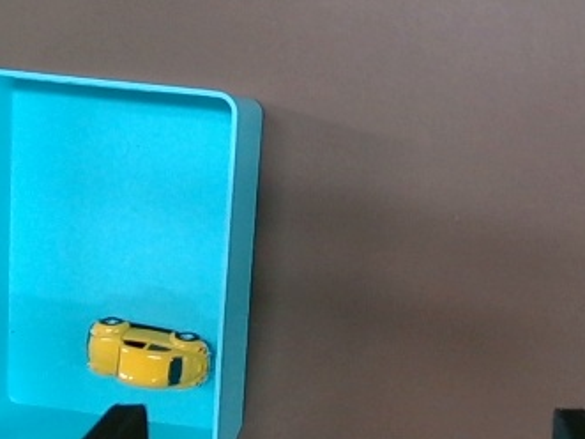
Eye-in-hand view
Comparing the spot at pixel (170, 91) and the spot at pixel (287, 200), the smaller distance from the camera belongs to the spot at pixel (170, 91).
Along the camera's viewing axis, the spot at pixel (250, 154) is 55.4cm out.
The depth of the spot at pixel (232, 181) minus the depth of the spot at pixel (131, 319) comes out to -14.8cm.
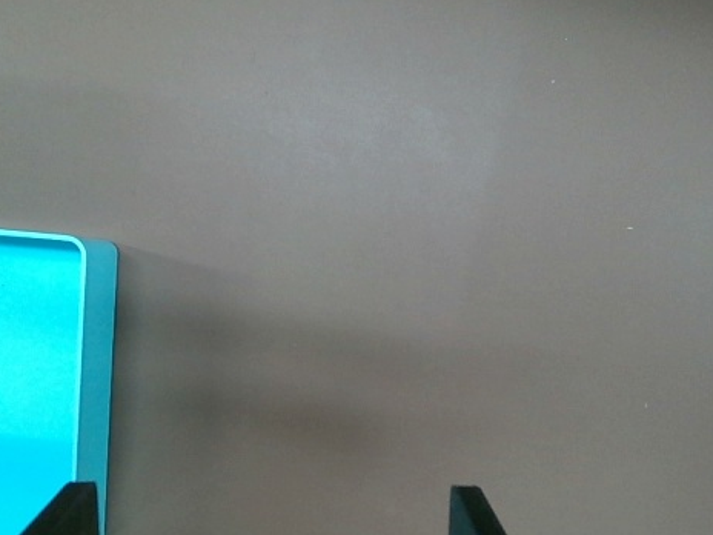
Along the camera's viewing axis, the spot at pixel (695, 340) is 58.7cm out.
